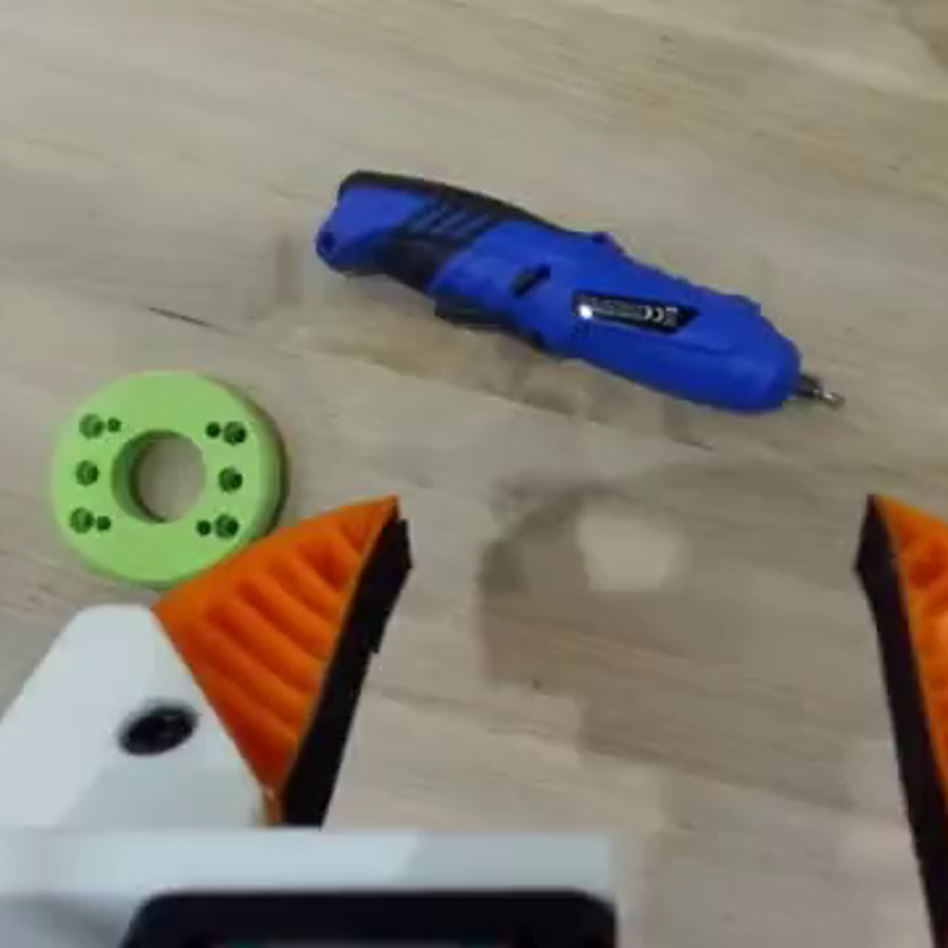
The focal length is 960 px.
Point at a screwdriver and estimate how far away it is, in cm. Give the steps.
Position in the image: (570, 290)
Edges: (565, 357), (607, 234)
Span in pixels = √((607 − 565)² + (357 − 234)²) = 130 px
Real span ≈ 5.5 cm
Depth = focal length × real span / span in pixels = 960 × 5.5 / 130 = 40.6 cm
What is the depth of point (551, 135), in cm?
43.2
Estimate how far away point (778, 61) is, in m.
0.439
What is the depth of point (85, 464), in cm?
39.6
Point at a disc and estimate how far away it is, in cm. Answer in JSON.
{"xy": [167, 475], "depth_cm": 41.2}
